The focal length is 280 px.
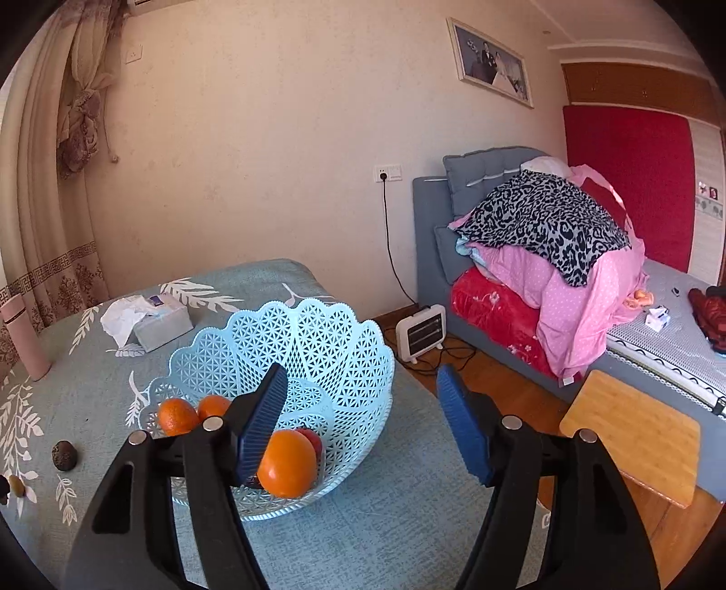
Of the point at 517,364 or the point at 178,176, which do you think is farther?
the point at 517,364

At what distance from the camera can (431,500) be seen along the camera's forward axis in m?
0.138

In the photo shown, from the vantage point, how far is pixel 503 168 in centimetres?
151.6

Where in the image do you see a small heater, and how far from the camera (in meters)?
(422, 331), 1.412 meters

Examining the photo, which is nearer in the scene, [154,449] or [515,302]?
[154,449]

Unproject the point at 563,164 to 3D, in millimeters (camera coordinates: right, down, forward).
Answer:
(1658, -1090, 1629)

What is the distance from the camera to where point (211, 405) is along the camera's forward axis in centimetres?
19.8

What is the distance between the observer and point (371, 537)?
0.121m

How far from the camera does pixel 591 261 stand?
769 millimetres

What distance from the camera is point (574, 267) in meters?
0.822

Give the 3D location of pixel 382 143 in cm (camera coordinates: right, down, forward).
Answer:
(12.7, -84.8, 136.5)

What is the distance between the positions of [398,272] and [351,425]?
1.531m

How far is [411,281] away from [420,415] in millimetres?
1586

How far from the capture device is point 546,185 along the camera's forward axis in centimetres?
114.9

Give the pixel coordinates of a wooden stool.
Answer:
(635, 436)

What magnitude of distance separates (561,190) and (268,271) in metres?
1.421

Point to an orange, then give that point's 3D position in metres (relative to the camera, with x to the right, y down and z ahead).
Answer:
(287, 463), at (-0.040, 0.093, 0.134)

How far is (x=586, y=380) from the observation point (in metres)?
0.684

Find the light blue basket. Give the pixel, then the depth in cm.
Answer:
(327, 345), 26.5 cm

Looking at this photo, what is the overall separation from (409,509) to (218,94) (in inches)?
58.12

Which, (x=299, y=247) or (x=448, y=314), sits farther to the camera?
(x=448, y=314)
